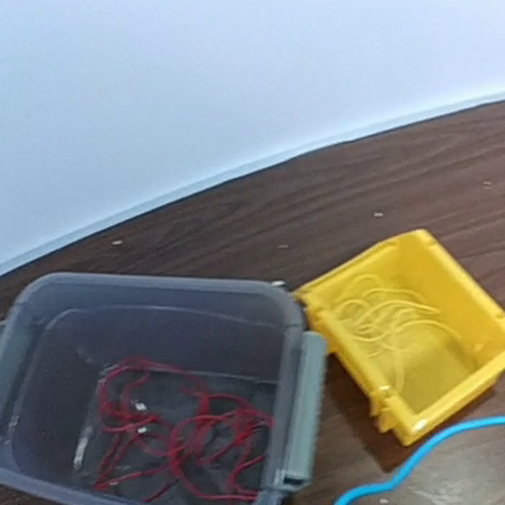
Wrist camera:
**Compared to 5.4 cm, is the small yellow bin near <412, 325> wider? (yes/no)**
yes

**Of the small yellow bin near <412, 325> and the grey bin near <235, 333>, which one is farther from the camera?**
the small yellow bin

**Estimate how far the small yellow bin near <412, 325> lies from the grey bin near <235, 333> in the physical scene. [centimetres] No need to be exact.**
around 17 cm

